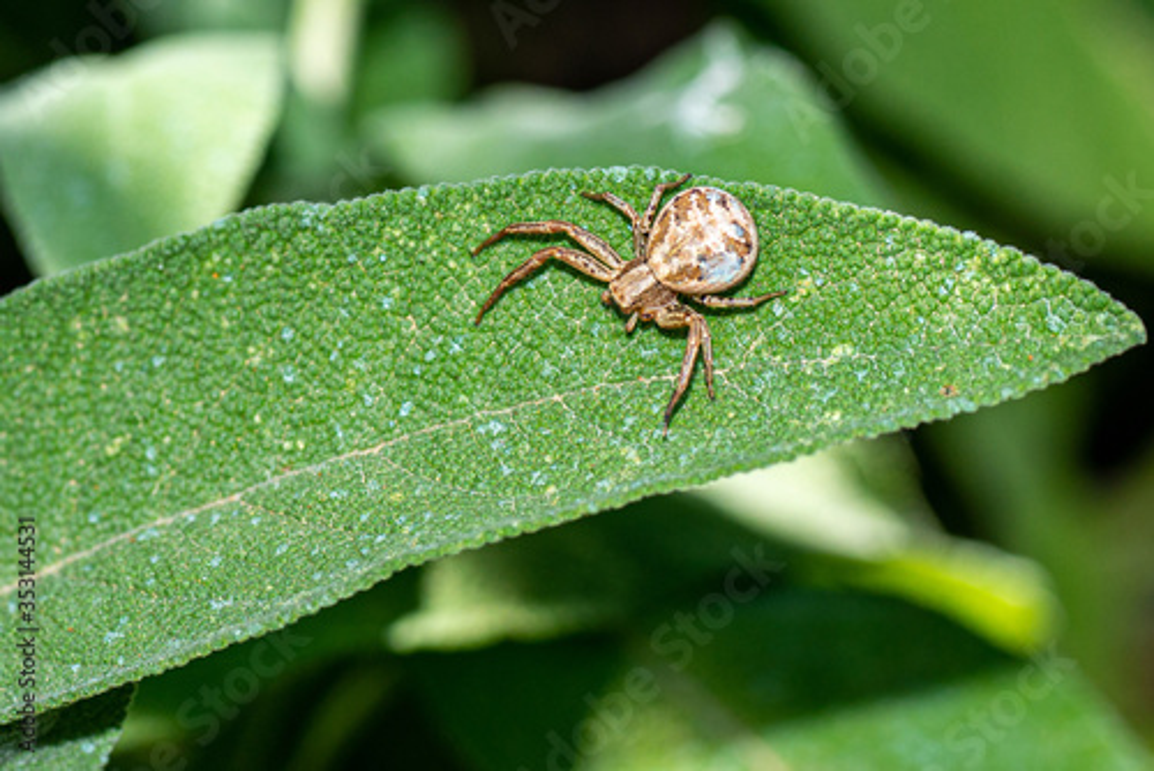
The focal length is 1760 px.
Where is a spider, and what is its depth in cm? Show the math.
Position in the image: (658, 264)
Opposite edges: (474, 250), (783, 292)
Apparent size = √((783 - 474)² + (292 - 250)²) = 312 px
Real size ≈ 1.5 cm
Distance = focal length · real size / apparent size = 1760 · 1.5 / 312 = 8.5 cm
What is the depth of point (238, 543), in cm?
7.5
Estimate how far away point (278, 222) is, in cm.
7.6
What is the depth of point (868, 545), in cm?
11.6
